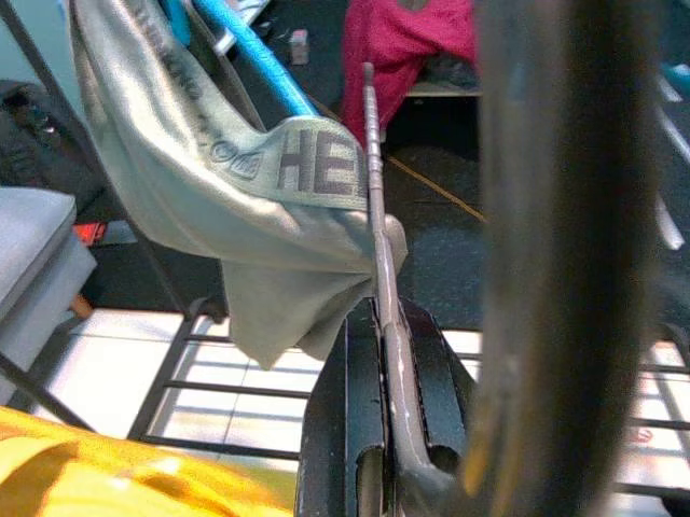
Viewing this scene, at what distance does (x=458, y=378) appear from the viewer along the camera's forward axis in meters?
0.072

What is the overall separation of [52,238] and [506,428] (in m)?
1.066

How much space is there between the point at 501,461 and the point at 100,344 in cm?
111.6

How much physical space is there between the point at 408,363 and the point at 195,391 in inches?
37.21

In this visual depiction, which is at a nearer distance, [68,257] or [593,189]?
[593,189]

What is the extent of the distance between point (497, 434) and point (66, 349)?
114.9 cm

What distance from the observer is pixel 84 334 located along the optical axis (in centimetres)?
101.8

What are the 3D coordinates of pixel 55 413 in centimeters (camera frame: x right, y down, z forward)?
(-41.4, 23.1, 62.5)

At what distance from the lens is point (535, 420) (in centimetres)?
6.0

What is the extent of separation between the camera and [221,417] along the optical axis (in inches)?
34.67

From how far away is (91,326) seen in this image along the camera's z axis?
40.64 inches

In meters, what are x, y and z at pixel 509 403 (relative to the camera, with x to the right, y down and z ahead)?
(0.024, 0.022, 0.063)

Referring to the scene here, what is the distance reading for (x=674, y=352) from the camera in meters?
0.899

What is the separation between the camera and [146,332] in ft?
3.346

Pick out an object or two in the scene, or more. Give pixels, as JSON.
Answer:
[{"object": "grey wire hanger", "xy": [373, 205]}]

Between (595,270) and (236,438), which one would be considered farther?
(236,438)

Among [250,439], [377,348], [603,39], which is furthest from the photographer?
[250,439]

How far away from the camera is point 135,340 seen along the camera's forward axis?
1.002 m
